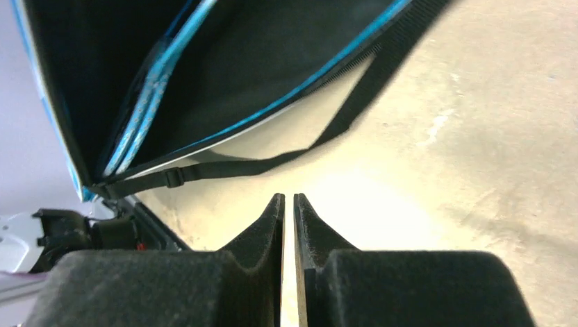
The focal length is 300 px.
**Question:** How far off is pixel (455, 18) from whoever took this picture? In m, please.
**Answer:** 0.182 metres

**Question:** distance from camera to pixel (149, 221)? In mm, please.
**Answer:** 492 millimetres

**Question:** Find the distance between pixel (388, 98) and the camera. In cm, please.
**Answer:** 21.4 centimetres

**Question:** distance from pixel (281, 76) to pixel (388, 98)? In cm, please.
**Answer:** 10.3 centimetres

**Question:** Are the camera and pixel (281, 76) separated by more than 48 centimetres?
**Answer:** no

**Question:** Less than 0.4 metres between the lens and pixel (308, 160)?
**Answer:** yes

